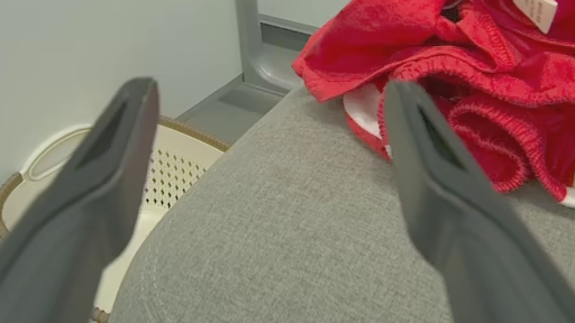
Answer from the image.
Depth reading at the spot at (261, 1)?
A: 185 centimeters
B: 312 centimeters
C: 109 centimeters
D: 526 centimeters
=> C: 109 centimeters
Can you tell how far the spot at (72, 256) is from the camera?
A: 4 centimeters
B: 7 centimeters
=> B: 7 centimeters
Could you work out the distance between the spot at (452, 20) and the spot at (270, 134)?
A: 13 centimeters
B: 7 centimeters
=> A: 13 centimeters
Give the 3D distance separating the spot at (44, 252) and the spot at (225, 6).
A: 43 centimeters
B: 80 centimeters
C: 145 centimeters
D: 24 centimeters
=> B: 80 centimeters
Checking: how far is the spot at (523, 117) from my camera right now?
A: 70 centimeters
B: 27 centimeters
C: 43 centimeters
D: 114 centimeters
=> B: 27 centimeters
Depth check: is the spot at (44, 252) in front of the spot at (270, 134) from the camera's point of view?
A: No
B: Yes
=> B: Yes
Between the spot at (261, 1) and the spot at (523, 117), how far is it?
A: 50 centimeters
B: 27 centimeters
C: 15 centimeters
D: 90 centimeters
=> D: 90 centimeters
